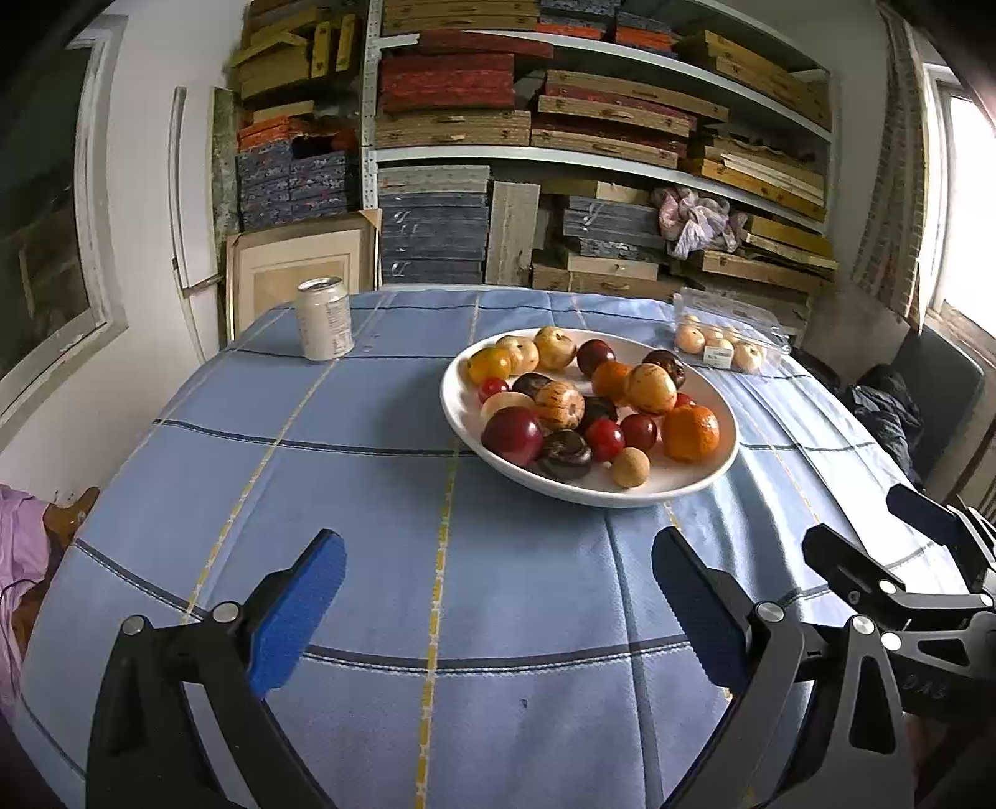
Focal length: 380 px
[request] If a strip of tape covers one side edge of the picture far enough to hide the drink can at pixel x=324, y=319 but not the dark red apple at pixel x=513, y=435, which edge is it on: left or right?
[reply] left
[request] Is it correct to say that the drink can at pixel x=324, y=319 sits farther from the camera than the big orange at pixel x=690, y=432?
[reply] yes
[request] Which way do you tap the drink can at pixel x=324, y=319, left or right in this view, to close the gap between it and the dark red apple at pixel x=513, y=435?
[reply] right
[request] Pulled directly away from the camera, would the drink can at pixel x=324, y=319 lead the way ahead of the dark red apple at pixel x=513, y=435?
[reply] yes
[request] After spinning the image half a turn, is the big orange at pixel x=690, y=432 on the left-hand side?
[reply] yes
